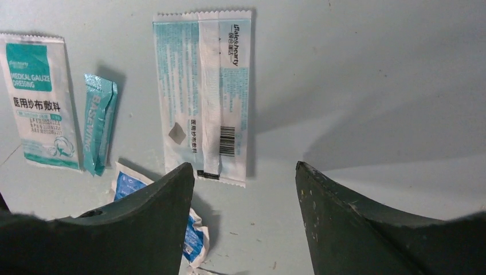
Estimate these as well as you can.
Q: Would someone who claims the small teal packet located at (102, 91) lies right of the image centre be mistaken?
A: yes
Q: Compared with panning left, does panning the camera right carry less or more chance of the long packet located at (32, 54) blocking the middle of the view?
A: less
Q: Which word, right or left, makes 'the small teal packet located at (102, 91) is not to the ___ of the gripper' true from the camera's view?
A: right
